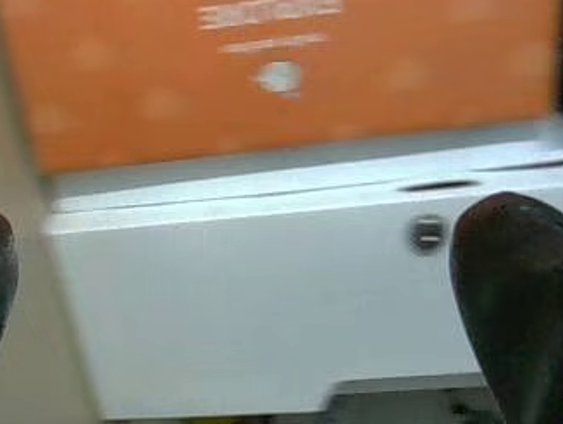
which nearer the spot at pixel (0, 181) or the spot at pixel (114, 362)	the spot at pixel (0, 181)
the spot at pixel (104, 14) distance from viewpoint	0.351 m
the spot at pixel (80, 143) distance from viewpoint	0.389 m
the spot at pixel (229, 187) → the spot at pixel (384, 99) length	0.100 m
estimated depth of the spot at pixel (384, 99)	0.377 m
